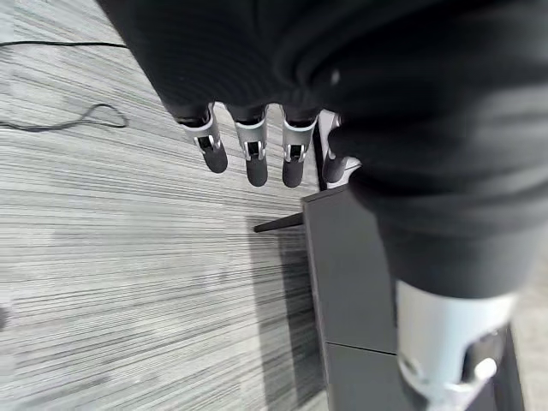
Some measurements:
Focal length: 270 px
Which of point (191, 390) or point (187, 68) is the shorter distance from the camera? point (187, 68)
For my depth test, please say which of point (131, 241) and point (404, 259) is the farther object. point (131, 241)
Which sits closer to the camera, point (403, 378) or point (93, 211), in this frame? point (403, 378)
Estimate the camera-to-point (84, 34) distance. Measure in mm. 609
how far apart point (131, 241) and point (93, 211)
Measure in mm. 98
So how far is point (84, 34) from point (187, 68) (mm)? 787
